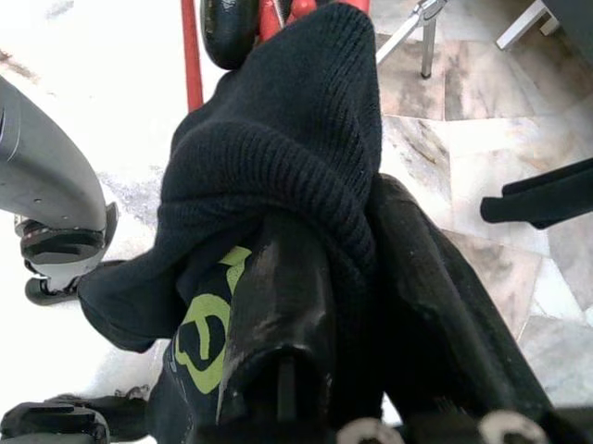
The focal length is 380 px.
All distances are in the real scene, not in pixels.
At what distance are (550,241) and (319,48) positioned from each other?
1.18 meters

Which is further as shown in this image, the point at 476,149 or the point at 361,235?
the point at 476,149

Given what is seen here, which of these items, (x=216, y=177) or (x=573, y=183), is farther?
(x=573, y=183)

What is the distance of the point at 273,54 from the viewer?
0.267 feet

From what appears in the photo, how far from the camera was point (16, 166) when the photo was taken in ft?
0.86

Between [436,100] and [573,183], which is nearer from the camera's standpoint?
[573,183]

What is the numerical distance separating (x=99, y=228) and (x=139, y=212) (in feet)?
1.44

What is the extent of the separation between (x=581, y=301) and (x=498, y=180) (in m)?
0.38

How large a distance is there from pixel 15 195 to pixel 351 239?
1.042 feet

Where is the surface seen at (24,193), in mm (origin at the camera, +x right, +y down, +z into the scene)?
(-210, -19, 290)

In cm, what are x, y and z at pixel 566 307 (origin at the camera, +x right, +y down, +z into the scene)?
(70.0, 22.9, 96.0)

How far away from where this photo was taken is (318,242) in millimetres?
62

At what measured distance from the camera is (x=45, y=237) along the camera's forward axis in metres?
0.36

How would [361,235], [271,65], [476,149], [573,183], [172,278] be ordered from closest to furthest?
[361,235]
[271,65]
[172,278]
[573,183]
[476,149]

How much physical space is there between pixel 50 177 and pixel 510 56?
1.44 metres

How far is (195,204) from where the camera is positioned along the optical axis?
0.300ft

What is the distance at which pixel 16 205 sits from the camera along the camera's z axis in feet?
0.98

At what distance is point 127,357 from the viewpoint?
69.7cm

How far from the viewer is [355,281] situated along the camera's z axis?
0.198 feet

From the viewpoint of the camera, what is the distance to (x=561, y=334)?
93.2 cm

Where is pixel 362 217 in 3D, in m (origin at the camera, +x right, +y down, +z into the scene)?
(0.011, 0.000, 0.062)

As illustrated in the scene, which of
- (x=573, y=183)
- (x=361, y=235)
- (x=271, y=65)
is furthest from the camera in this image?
(x=573, y=183)

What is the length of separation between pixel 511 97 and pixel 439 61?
264 millimetres
